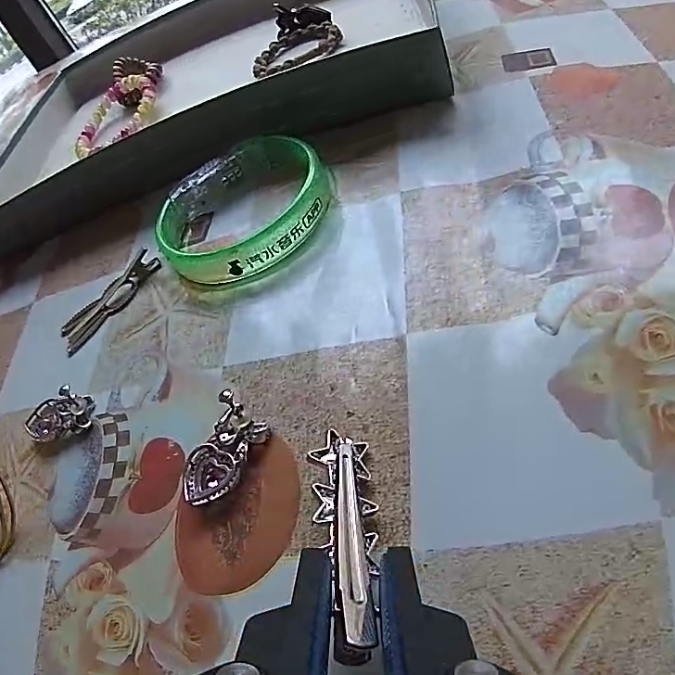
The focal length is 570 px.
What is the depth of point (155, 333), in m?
0.209
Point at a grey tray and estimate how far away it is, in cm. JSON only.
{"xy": [32, 190], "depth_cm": 24.6}
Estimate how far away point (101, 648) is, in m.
0.154
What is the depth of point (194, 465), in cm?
16.7
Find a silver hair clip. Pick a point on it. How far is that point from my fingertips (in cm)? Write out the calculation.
Where the fingertips would meet: pixel (354, 581), depth ≈ 12.9 cm
Silver hair clip: pixel (213, 470), depth ≈ 16.4 cm
Ahead = object depth − fingertip depth = 16.4 − 12.9 = 3.5 cm
Right of the fingertips ≈ -4.1 cm
Down from the fingertips ≈ -2.3 cm
Distance = √(ahead² + right² + down²) = √(3.5² + (-4.1)² + (-2.3)²) = 5.9 cm
